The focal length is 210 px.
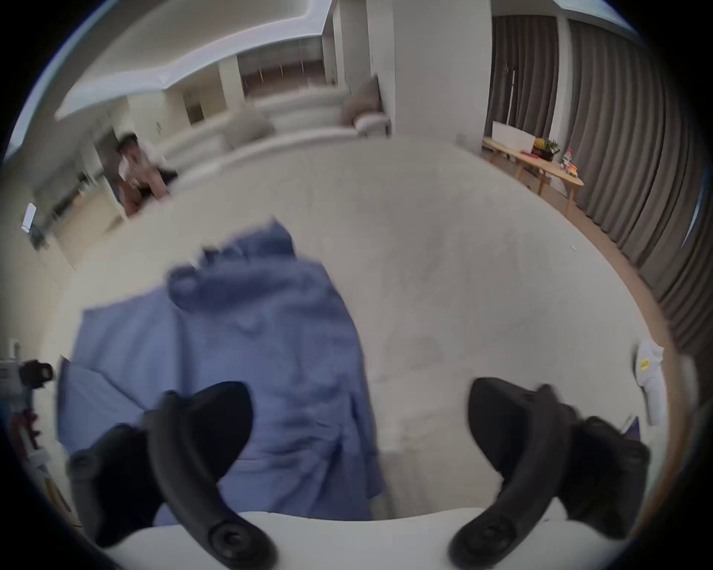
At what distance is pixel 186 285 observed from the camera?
179 mm

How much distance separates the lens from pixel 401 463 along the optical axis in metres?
0.110

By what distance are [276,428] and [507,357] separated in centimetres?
19.6

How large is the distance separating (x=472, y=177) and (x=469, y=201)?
129 mm

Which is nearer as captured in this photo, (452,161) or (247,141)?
(452,161)

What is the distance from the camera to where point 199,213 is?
382mm

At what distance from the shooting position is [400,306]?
19.1cm

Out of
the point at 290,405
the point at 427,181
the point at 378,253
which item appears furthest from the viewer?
the point at 427,181

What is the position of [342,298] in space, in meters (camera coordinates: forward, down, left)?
(0.198, 0.013, 0.013)

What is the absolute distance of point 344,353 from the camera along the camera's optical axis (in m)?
0.161

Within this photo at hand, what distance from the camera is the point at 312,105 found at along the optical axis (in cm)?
148.1

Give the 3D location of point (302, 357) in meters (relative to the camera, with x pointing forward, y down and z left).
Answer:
(0.161, 0.058, 0.043)

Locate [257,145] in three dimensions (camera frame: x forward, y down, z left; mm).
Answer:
(1426, -1200, 847)

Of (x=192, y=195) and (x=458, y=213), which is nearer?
(x=458, y=213)

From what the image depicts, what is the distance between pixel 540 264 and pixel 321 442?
312 millimetres

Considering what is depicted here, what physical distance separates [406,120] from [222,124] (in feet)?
5.372

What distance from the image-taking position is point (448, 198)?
31.5cm

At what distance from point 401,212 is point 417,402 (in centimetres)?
24.6

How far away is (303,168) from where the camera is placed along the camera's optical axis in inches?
18.25

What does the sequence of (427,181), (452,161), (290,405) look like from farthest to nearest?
(452,161) > (427,181) > (290,405)

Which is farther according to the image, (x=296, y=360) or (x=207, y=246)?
(x=207, y=246)

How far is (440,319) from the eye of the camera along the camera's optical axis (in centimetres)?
17.9

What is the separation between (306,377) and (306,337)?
0.114 ft
